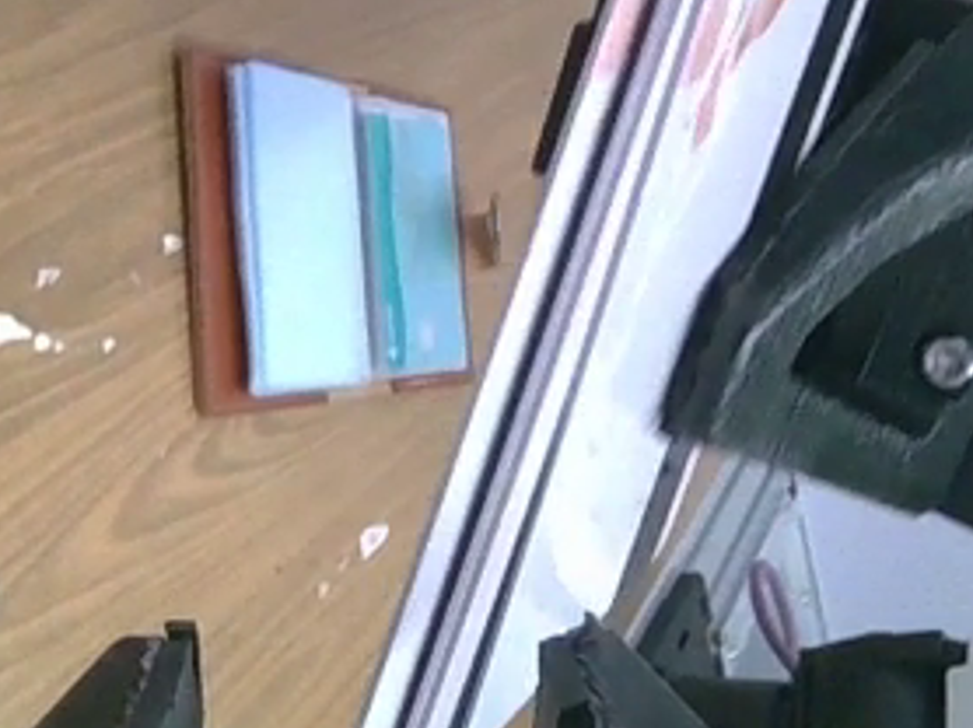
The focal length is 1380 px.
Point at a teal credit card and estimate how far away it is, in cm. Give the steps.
Location: (404, 138)
Edges: (406, 107), (422, 373)
Size in pixels = sqrt((422 - 406)**2 + (373 - 107)**2) = 266 px
Actual size ~ 9.2 cm
Depth = focal length * actual size / size in pixels = 1380 * 9.2 / 266 = 47.7 cm
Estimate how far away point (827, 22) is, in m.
0.127
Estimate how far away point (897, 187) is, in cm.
14.3
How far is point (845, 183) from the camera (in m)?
0.143
